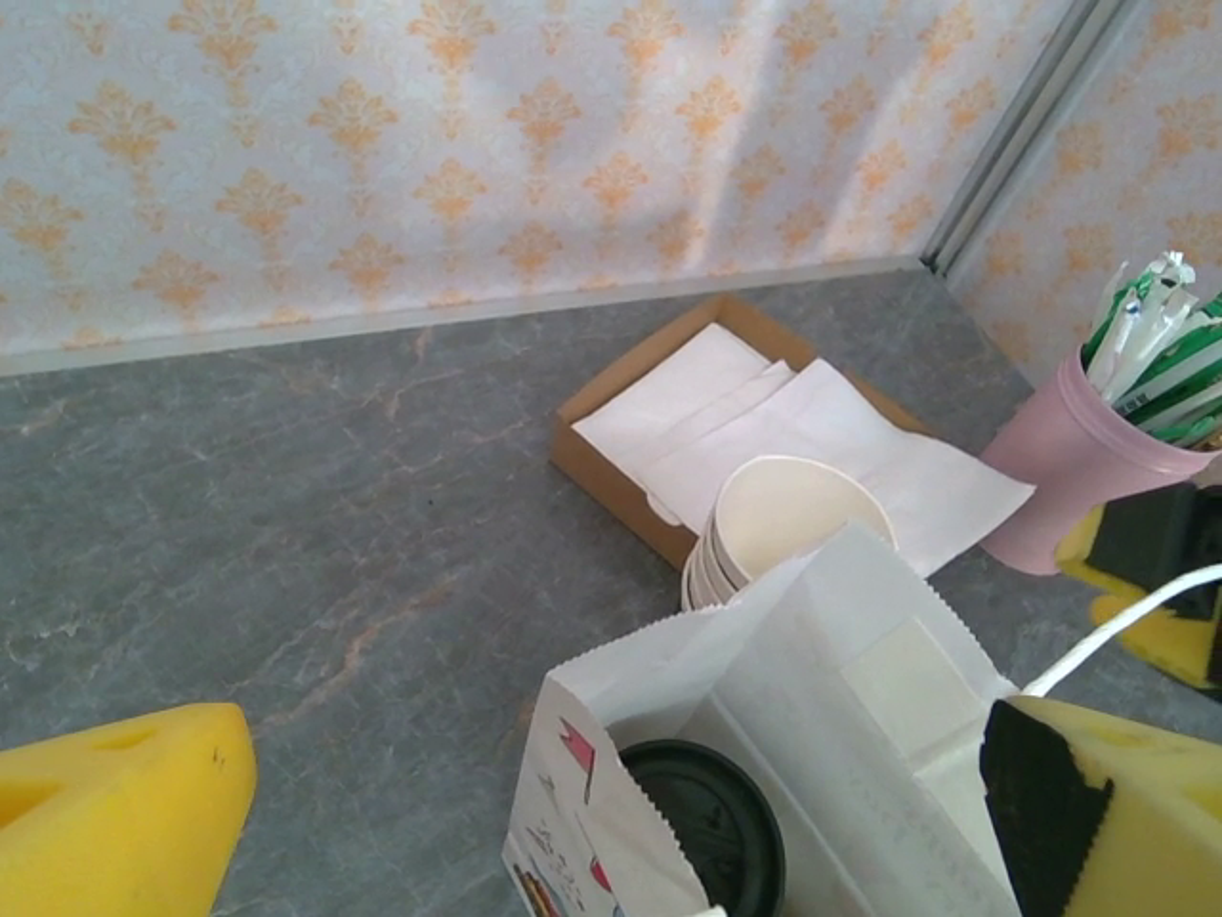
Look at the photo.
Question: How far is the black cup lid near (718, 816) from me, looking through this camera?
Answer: About 287 mm

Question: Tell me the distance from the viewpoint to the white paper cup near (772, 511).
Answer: About 377 mm

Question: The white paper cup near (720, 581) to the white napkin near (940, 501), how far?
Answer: About 244 mm

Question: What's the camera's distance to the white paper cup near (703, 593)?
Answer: About 371 mm

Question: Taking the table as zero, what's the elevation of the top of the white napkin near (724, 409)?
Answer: About 30 mm

